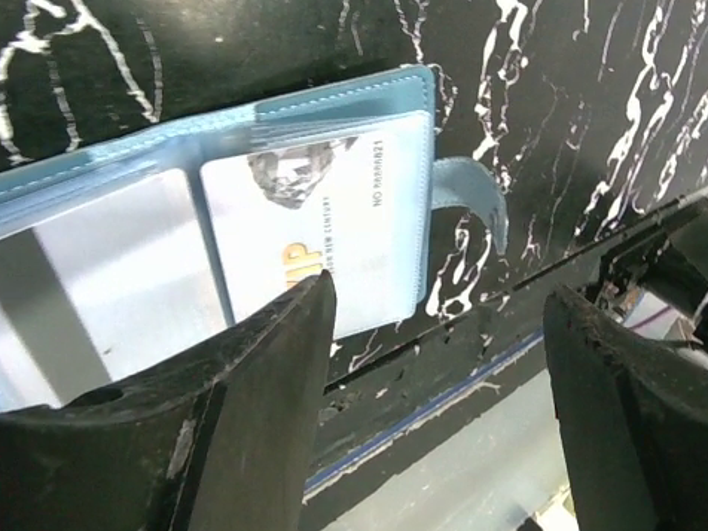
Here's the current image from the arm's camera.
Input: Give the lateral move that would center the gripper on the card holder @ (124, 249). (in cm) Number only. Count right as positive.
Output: -7.9
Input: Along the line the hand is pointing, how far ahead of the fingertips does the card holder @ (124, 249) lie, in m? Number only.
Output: 0.005
